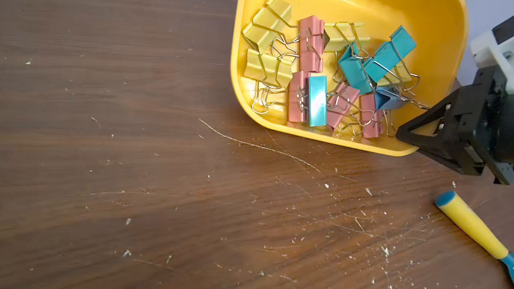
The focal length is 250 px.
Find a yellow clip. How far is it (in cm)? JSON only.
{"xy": [267, 70], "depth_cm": 26.4}
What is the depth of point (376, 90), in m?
0.30
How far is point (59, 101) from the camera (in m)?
0.22
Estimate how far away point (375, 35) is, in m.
0.30
